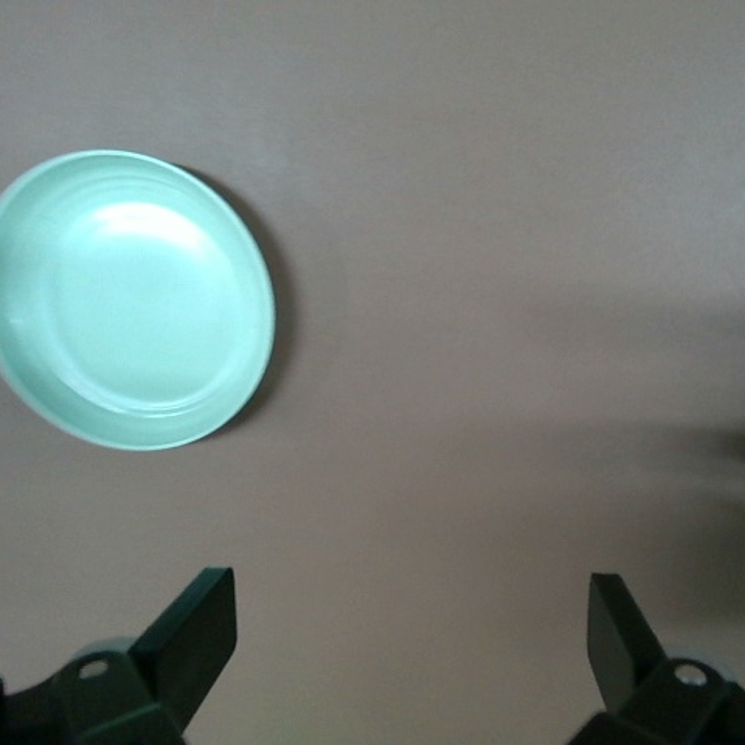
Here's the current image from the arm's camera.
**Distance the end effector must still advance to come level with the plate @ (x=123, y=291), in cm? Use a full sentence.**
Along where the gripper points, the separation between its tips and the plate @ (x=123, y=291) is 25.7 cm.

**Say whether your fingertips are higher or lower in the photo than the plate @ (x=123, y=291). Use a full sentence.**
The fingertips are lower in the photo.

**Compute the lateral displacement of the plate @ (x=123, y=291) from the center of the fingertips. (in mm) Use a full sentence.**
The lateral move that lines the hand up with the plate @ (x=123, y=291) is 215 mm left.

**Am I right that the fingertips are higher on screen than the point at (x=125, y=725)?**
Yes.

